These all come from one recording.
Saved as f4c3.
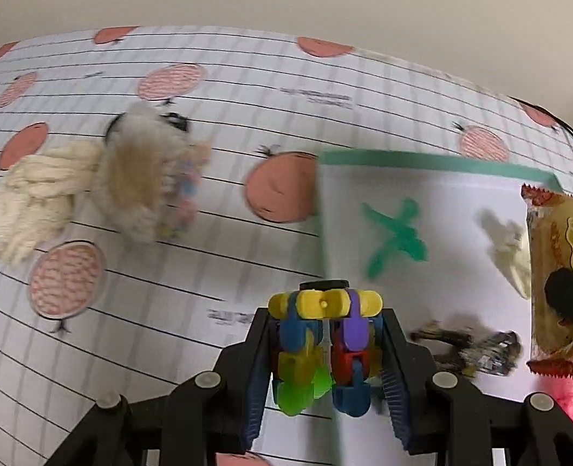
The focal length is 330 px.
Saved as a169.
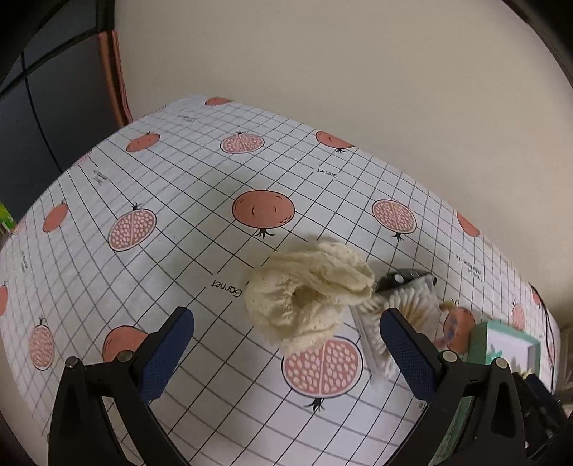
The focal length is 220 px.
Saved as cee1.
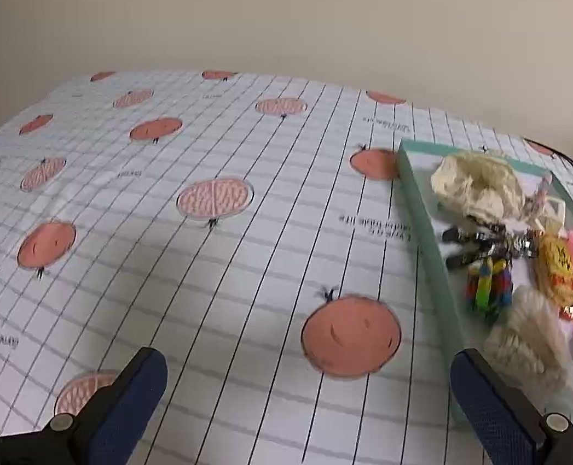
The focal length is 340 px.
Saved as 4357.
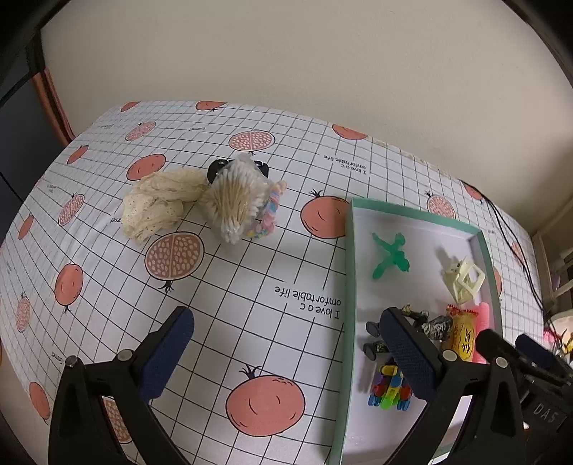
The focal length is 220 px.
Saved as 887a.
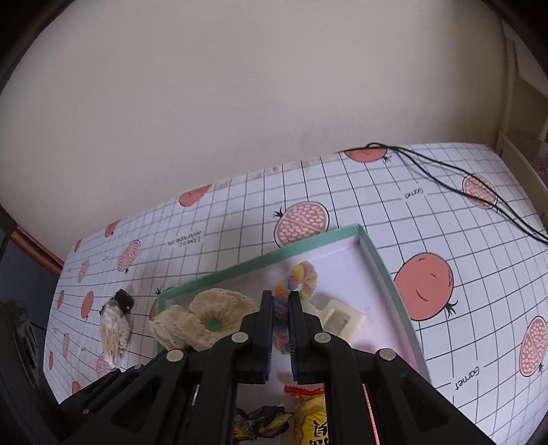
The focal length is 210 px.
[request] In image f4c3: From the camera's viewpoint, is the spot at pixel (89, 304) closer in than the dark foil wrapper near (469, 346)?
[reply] no
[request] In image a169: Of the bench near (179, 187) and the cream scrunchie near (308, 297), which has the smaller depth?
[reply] the cream scrunchie
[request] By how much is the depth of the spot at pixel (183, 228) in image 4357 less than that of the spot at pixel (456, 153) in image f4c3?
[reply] 1.5 inches
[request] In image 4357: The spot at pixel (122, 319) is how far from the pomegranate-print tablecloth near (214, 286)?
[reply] 4.5 inches
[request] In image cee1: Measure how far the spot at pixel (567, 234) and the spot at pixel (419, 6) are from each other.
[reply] 17.2 inches
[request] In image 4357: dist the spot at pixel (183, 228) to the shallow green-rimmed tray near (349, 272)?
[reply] 7.4 inches
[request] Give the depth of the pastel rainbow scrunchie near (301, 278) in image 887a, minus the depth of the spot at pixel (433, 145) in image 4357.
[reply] -9.3 inches
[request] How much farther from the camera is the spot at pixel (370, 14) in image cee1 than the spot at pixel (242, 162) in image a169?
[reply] 7.2 inches
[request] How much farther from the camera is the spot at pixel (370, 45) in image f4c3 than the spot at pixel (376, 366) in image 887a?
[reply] 12.7 inches
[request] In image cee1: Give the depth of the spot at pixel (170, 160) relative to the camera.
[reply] 14.3 inches
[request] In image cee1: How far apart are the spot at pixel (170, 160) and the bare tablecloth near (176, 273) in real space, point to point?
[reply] 6.5 inches
